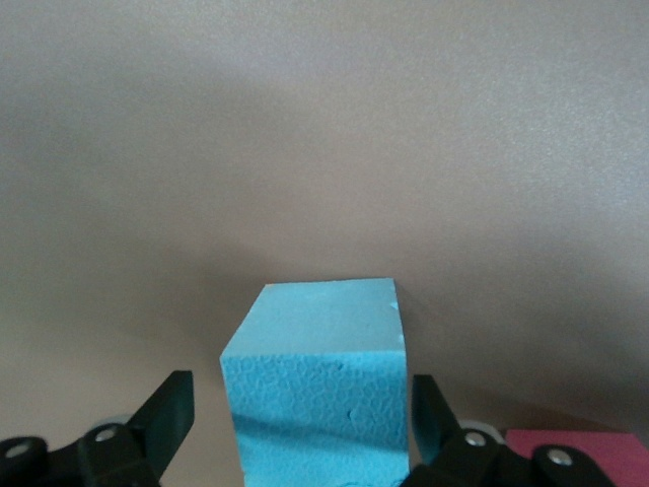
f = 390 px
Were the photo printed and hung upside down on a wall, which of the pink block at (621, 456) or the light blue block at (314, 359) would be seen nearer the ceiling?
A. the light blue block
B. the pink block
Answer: B
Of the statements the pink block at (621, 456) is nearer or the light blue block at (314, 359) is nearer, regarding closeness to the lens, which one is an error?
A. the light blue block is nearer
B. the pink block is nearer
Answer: B
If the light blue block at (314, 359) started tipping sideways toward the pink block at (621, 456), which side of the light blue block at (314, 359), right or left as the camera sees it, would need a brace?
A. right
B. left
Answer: A
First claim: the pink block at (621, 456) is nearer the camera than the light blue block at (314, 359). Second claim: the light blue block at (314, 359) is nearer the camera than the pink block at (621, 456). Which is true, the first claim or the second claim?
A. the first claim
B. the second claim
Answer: B
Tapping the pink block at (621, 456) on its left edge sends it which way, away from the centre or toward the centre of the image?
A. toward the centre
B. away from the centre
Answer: B
